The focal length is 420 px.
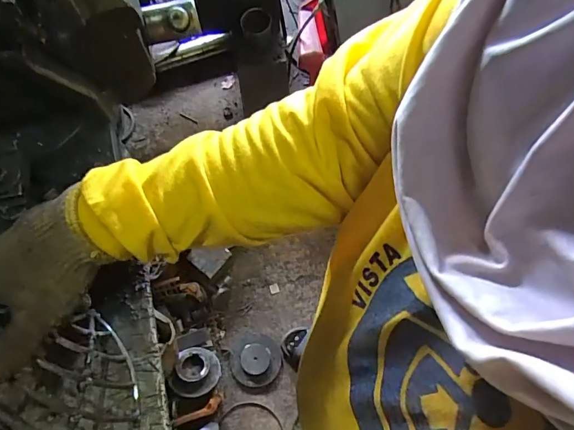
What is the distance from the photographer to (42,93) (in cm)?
37.7

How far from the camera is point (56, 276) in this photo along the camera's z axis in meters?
0.29

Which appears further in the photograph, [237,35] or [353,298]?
[237,35]

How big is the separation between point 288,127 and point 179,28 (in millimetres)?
172

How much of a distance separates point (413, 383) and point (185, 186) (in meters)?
0.20

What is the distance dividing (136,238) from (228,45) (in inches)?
54.81

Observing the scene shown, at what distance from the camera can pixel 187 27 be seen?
15.61 inches

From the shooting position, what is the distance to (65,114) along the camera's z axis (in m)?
0.41

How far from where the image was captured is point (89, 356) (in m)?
0.35

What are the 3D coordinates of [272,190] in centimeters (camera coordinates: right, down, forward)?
(-1.1, -1.8, 31.5)

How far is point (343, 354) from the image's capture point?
0.985ft

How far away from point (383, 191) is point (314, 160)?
2.55 inches

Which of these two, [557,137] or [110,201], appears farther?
[110,201]

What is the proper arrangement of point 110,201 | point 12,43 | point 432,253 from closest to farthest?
point 432,253 → point 110,201 → point 12,43

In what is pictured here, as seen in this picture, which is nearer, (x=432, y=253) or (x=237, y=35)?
(x=432, y=253)

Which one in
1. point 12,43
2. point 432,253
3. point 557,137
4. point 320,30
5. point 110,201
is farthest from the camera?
point 320,30

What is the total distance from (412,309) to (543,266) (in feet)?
0.26

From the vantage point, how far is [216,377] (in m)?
1.12

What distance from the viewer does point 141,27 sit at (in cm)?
36.9

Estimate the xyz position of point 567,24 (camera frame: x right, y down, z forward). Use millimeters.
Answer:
(105, -72, 163)

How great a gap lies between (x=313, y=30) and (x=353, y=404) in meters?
1.18

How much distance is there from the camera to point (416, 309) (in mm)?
239

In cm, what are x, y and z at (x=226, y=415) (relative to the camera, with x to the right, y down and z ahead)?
(-16.9, 56.0, 117.9)
